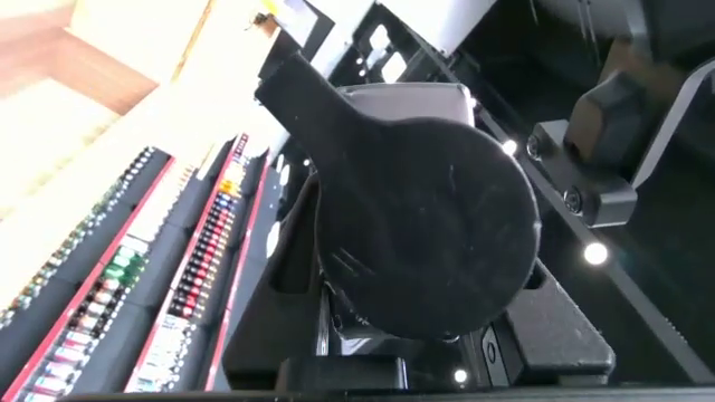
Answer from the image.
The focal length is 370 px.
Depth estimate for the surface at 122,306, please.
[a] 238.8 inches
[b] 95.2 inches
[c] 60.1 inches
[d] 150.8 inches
c

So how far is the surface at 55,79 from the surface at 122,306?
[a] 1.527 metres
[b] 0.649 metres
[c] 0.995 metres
c

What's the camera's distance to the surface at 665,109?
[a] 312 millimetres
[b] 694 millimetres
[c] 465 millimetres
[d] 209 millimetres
d

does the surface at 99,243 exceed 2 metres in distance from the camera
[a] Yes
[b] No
b

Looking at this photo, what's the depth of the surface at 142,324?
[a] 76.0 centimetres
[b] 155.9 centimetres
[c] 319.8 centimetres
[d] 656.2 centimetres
b

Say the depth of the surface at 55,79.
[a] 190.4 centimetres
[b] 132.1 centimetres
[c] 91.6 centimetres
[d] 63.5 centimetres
c

